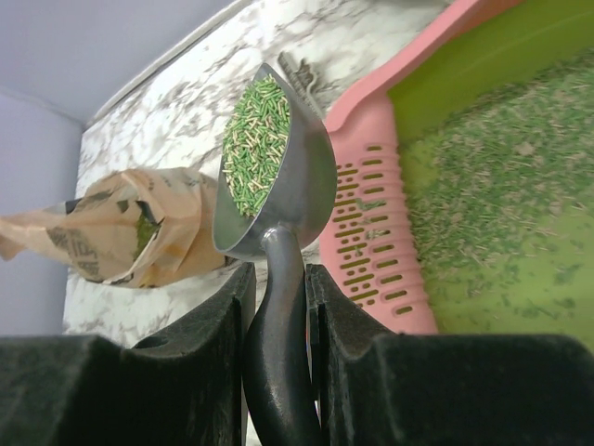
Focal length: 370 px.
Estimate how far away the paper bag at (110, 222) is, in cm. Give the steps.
Real size ≈ 10.5 cm
Edges: (110, 175), (112, 285)
Size in pixels = sqrt((112 - 110)^2 + (285 - 175)^2) = 110 px
Depth = focal length * real size / size in pixels = 370 * 10.5 / 110 = 35.3 cm
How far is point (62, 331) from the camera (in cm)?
78.8
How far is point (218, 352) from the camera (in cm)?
7.3
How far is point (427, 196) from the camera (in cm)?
34.8
